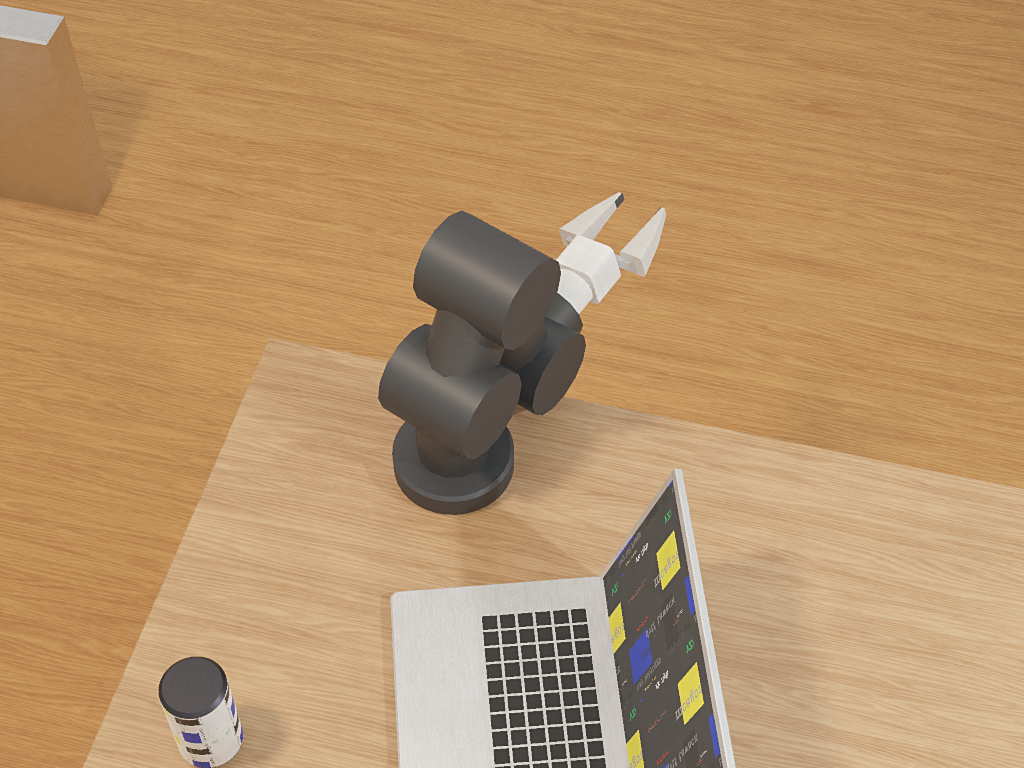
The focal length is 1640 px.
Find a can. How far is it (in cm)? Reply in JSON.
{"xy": [201, 711], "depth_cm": 155.6}
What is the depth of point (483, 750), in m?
1.649
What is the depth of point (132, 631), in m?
2.429
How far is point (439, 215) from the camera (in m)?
2.931
